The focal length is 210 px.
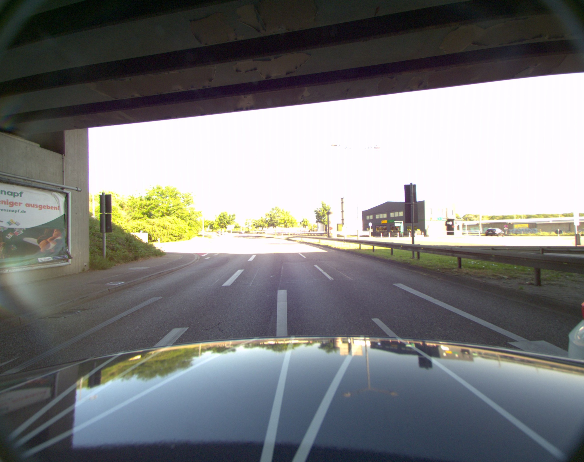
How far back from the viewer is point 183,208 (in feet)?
170

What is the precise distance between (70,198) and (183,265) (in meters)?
5.39

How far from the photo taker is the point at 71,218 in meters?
7.79

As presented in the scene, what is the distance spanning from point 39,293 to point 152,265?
5150 mm

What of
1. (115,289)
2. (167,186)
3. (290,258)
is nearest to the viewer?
(115,289)

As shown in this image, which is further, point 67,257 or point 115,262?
point 115,262

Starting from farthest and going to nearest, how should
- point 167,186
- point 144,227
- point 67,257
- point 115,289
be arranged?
point 167,186
point 144,227
point 67,257
point 115,289

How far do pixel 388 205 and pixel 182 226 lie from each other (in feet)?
157

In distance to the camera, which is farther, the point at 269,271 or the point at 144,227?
the point at 144,227

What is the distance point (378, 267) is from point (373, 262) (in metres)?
1.38

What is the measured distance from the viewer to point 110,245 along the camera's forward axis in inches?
441

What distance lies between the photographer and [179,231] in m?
45.1

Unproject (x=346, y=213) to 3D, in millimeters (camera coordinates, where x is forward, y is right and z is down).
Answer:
(24179, 6252, -2307)

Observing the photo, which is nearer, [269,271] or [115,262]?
[269,271]

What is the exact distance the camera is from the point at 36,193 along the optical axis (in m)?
6.64

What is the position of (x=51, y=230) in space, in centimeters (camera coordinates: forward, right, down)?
(707, -833, -11)

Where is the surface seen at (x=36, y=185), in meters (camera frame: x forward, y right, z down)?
(6.24, -7.81, -1.46)

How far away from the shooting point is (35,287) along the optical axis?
6518mm

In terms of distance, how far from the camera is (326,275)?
26.0 ft

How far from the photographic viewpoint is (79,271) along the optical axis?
8059 millimetres

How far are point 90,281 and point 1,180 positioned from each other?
3.62 meters

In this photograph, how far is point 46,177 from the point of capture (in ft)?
23.2

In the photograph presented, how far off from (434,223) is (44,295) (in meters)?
51.1
